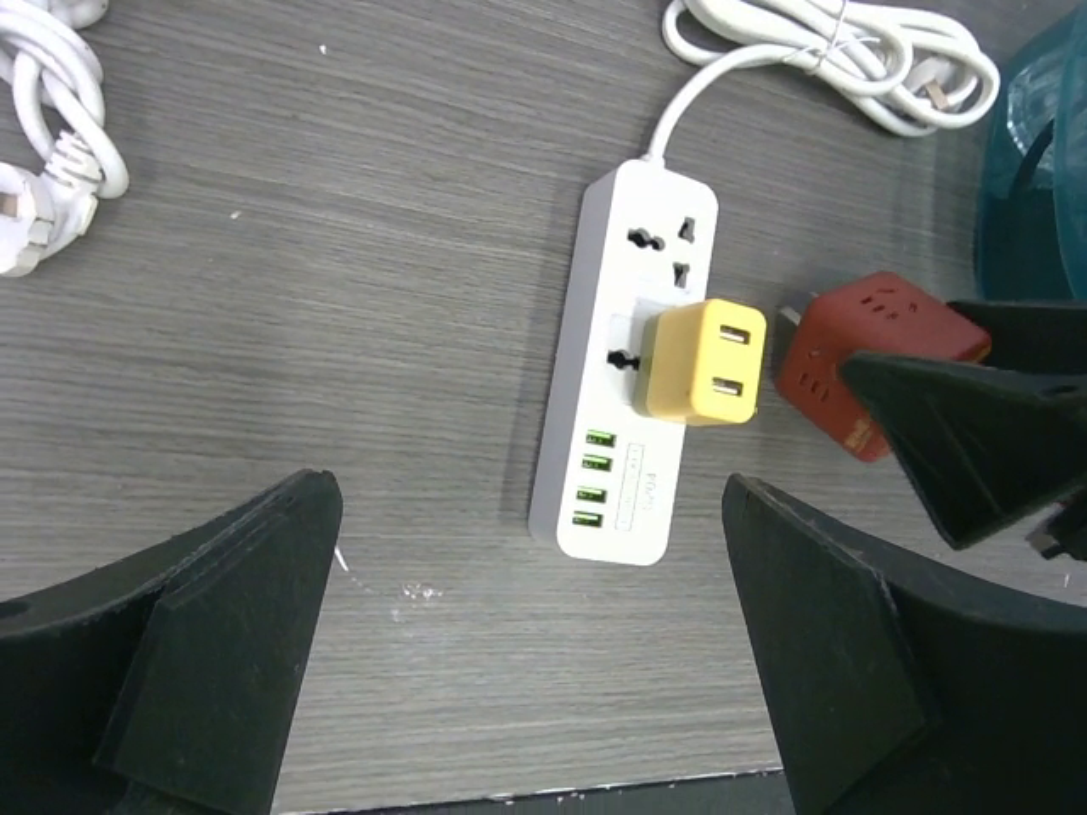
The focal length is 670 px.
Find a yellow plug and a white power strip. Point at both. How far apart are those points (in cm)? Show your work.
Yellow plug: pixel (700, 369), depth: about 22.1 cm
White power strip: pixel (642, 250), depth: about 26.4 cm
Offset in the image plane: about 5.1 cm
Depth offset = 26.4 - 22.1 = 4.3 cm
Straight-line distance = sqrt(offset in the image plane^2 + depth offset^2) = sqrt(5.1^2 + 4.3^2) = 6.7 cm
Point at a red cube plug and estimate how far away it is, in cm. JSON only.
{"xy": [880, 313], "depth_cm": 27.3}
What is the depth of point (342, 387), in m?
0.251
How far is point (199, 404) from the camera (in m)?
0.234
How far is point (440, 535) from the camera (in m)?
0.263
